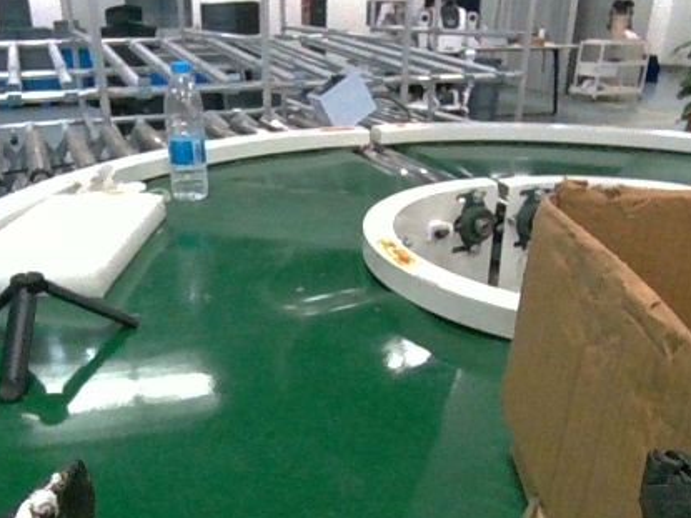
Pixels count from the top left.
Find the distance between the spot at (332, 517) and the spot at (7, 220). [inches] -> The segment joining the spot at (332, 517) and the spot at (7, 220) has a length of 28.3 inches.
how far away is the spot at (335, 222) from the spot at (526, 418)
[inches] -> Measured in 3D, the distance from the spot at (526, 418) to the spot at (335, 222) is 25.2 inches.
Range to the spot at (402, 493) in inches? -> As far as I can tell, the spot at (402, 493) is 18.0 inches from the camera.
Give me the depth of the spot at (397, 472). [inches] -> The spot at (397, 472) lies at roughly 18.9 inches from the camera.
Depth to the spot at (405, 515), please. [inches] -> The photo places the spot at (405, 515) at a depth of 17.2 inches.
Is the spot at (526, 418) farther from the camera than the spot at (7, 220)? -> no
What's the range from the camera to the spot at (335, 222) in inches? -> The camera sees the spot at (335, 222) at a depth of 41.1 inches.
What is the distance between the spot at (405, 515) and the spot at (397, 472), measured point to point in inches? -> The real-world distance between the spot at (405, 515) and the spot at (397, 472) is approximately 1.8 inches.
